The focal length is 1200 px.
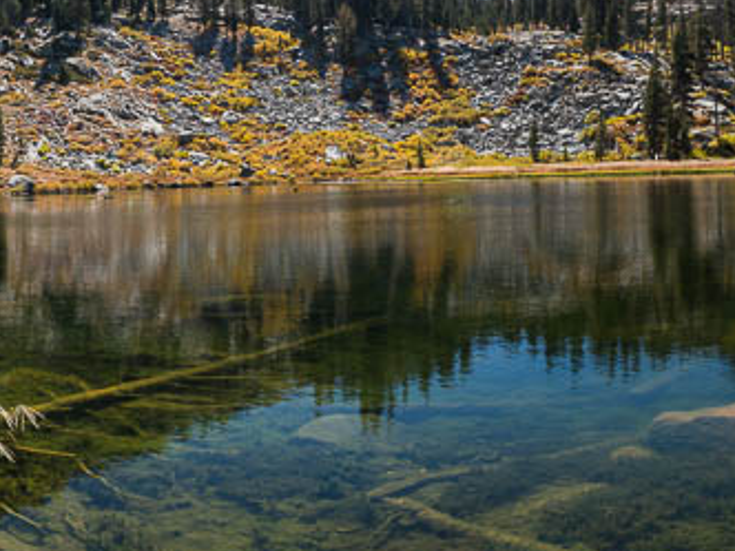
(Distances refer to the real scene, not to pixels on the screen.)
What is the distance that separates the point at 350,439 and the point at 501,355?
472 centimetres

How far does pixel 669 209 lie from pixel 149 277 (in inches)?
1026

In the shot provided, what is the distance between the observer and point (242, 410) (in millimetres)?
14321

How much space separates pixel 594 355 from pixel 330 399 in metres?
3.83

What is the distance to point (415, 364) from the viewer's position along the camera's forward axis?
1654cm

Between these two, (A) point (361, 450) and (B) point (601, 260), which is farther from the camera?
(B) point (601, 260)

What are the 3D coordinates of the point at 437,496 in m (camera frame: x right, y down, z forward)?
(0.66, 1.84, 10.20)

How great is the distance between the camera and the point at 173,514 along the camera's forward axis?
10427mm

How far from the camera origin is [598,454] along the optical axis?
1108 cm

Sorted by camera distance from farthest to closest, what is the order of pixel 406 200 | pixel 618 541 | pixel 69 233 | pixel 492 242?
pixel 406 200 > pixel 69 233 > pixel 492 242 > pixel 618 541

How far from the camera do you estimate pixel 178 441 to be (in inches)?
514

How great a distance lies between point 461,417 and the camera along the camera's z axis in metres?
13.2

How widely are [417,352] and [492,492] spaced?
7.23 meters

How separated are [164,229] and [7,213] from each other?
66.3ft

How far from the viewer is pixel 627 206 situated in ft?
172

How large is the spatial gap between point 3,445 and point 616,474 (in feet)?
19.8

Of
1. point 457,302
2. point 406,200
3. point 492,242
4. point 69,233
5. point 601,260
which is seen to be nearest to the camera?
point 457,302

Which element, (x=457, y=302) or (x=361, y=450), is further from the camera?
(x=457, y=302)

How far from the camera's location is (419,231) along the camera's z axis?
4184cm

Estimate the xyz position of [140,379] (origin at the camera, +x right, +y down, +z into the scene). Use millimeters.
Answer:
(-2593, 1305, 16640)

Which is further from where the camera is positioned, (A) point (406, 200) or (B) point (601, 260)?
(A) point (406, 200)

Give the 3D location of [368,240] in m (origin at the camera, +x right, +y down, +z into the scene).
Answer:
(0.41, -1.11, 38.54)

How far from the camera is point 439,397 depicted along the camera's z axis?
14333 millimetres
